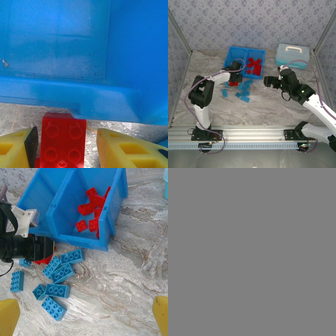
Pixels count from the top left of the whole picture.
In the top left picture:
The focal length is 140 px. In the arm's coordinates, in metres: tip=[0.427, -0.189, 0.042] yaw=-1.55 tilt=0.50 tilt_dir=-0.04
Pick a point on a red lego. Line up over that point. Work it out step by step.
Red lego: pixel (63, 140)
Where the gripper would land: (65, 134)
Gap right in the picture ≈ -0.002 m
Gap up in the picture ≈ -0.005 m
Picture right, in the arm's axes = (cos(yaw), sin(yaw)) = (cos(-1.55), sin(-1.55)) = (0.021, -1.000)
Picture up, in the arm's axes = (-sin(yaw), cos(yaw)) = (1.000, 0.021)
Move = gap right × picture right + gap up × picture up = -0.002 × (0.021, -1.000) + (-0.005) × (1.000, 0.021) = (-0.005, 0.002) m
Target = tip + move = (0.427, -0.189) + (-0.005, 0.002) = (0.422, -0.187) m
Length of the move = √((-0.005)² + 0.002²) = 0.005 m
Already lined up (within 0.02 m)? 0.005 < 0.02, so yes
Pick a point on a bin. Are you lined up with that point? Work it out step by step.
Bin: pixel (38, 93)
Where the gripper would land: (65, 134)
Gap right in the picture ≈ -0.013 m
Gap up in the picture ≈ 0.029 m
Picture right, in the arm's axes = (cos(yaw), sin(yaw)) = (cos(-1.55), sin(-1.55)) = (0.021, -1.000)
Picture up, in the arm's axes = (-sin(yaw), cos(yaw)) = (1.000, 0.021)
Move = gap right × picture right + gap up × picture up = -0.013 × (0.021, -1.000) + 0.029 × (1.000, 0.021) = (0.029, 0.014) m
Target = tip + move = (0.427, -0.189) + (0.029, 0.014) = (0.456, -0.175) m
Length of the move = √(0.029² + 0.014²) = 0.032 m
Lined up (within 0.02 m)? 0.032 ≥ 0.02, so no
